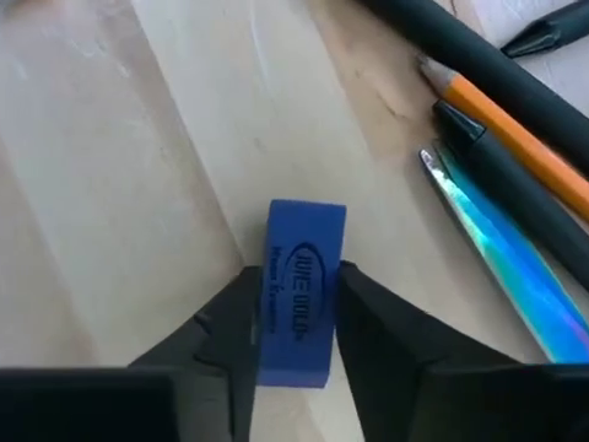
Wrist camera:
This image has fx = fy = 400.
Prompt: From the viewpoint of this shot, is the orange pencil at (563, 166) under 300mm away?
Response: yes

Prompt: distance from camera to the blue eraser at (303, 292)?
Response: 95mm

Prompt: Could you figure out which of the spot at pixel (374, 402) and the spot at pixel (529, 267) is farther away?
Response: the spot at pixel (529, 267)

Prompt: Determine the distance from the blue eraser at (303, 292) to the iridescent blue pen at (514, 276).
Response: 62mm

